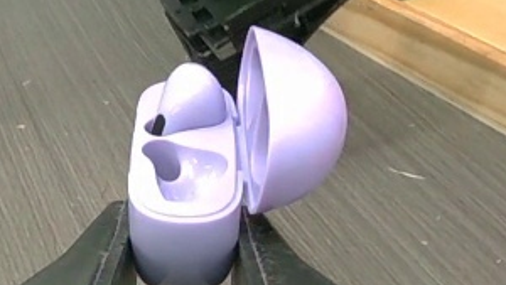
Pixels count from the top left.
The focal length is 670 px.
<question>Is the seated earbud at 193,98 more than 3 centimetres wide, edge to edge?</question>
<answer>Nope</answer>
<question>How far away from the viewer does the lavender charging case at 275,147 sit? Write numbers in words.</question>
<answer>Eleven centimetres</answer>
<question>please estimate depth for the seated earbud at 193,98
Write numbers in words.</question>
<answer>Thirteen centimetres</answer>
